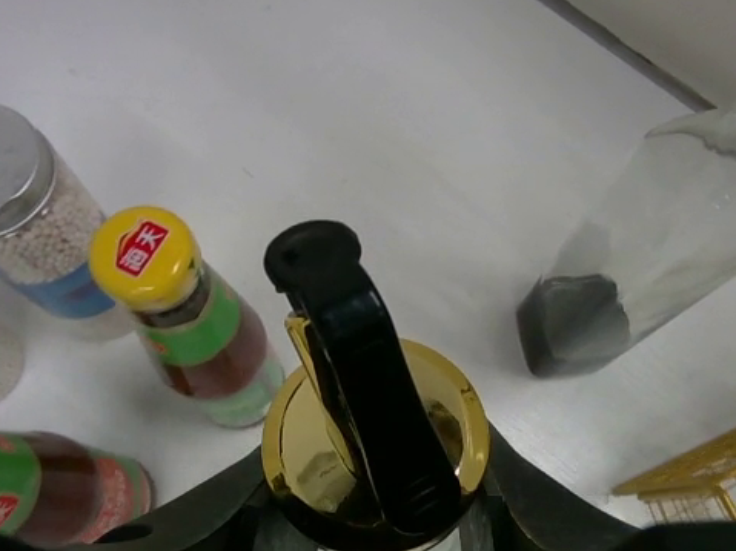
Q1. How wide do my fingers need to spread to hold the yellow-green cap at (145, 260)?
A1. 3cm

